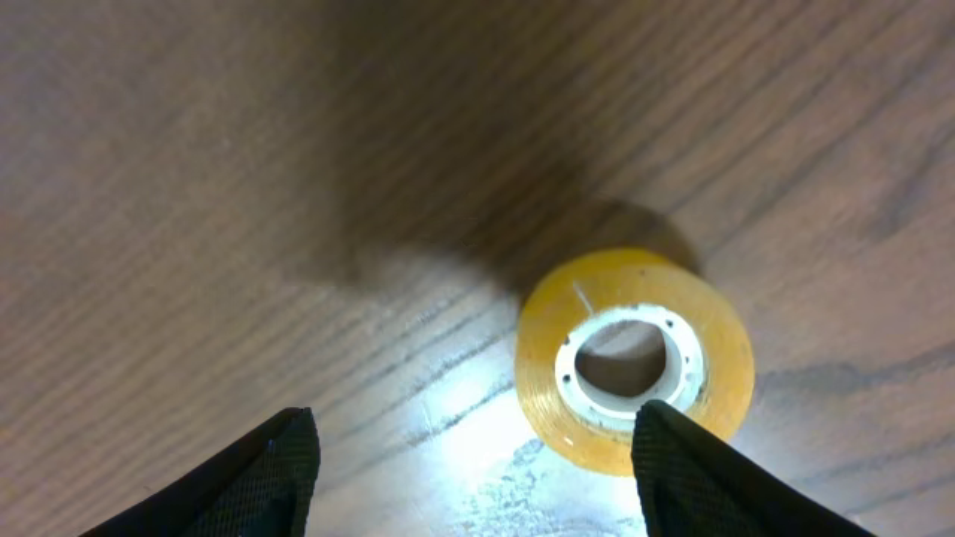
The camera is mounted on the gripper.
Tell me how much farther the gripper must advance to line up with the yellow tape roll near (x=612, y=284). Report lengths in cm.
3.0 centimeters
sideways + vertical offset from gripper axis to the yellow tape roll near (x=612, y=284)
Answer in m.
0.033 meters right; 0.020 meters up
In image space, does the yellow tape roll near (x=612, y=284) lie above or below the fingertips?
above
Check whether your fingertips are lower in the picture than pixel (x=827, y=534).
no
